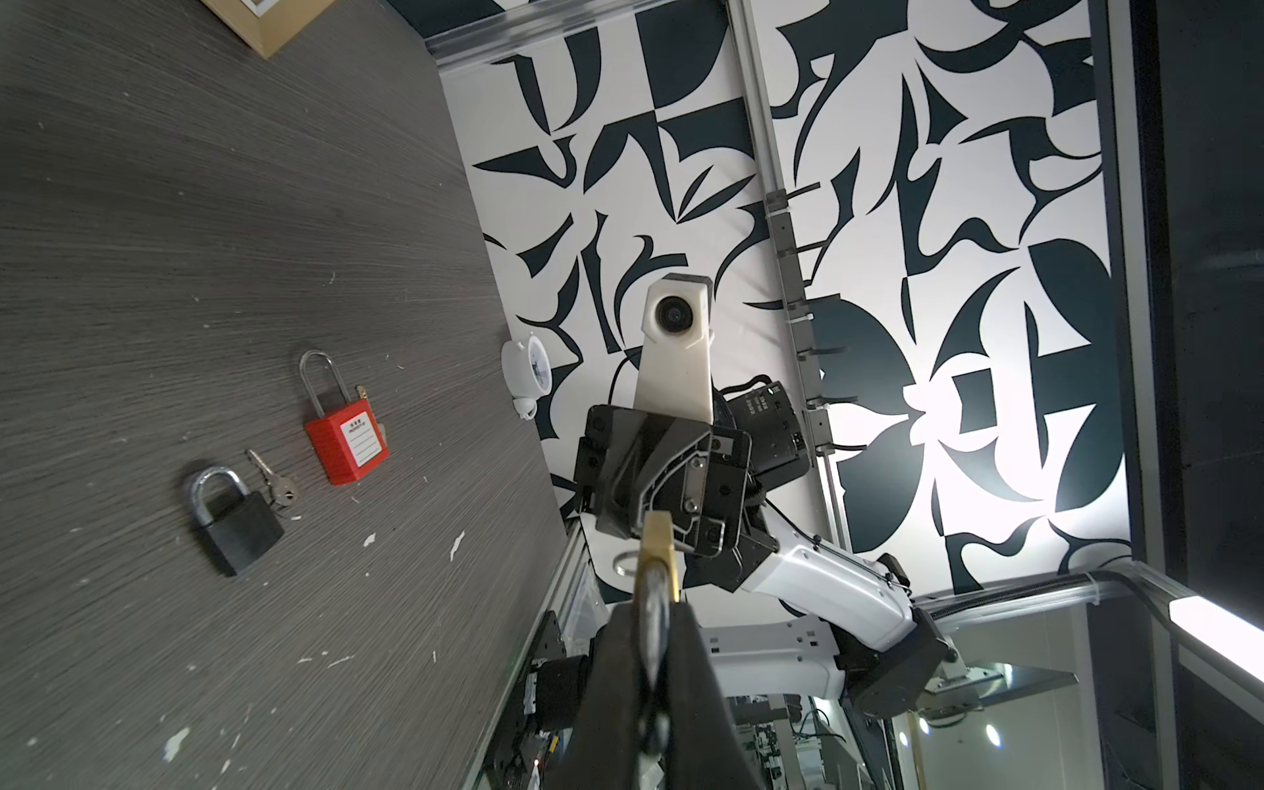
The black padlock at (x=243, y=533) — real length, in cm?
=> About 5.1 centimeters.
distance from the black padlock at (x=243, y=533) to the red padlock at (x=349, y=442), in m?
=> roughly 0.079 meters
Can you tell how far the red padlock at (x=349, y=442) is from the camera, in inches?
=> That's 11.9 inches.
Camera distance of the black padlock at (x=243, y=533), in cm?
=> That's 23.1 centimeters.
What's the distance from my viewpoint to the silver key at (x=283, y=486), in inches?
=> Maybe 10.6 inches.
